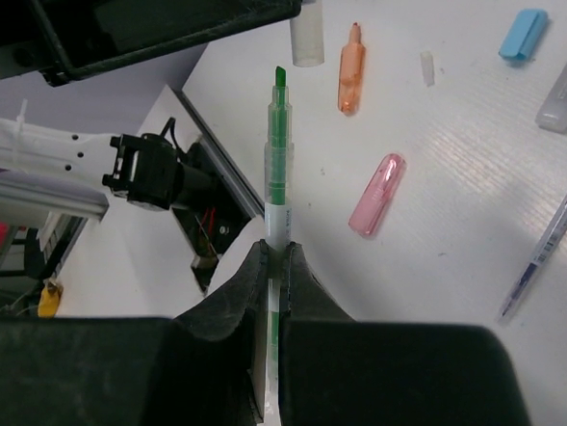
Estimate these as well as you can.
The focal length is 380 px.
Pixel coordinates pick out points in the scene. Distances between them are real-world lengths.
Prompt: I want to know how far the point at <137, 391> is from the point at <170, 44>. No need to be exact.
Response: Around 4 in, point to point.

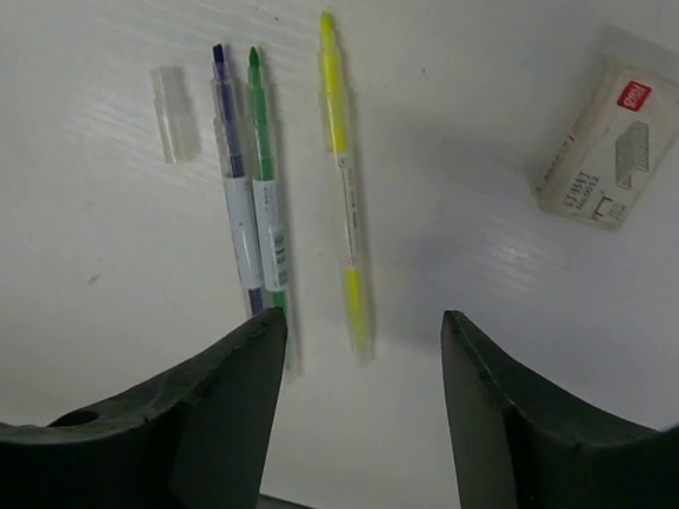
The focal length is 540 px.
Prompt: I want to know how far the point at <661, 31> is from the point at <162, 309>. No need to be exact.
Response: Around 9 in, point to point.

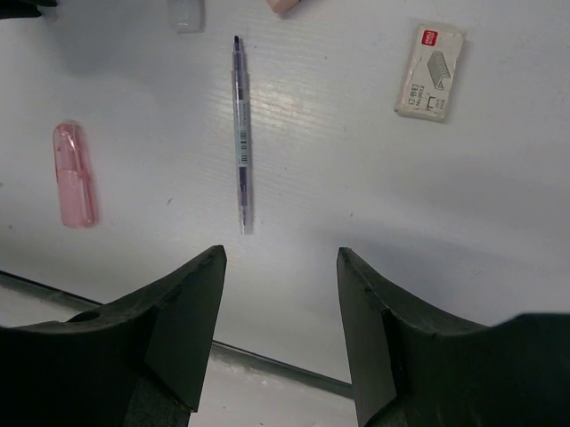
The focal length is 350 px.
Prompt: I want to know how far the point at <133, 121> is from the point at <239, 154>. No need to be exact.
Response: Around 4 in, point to point.

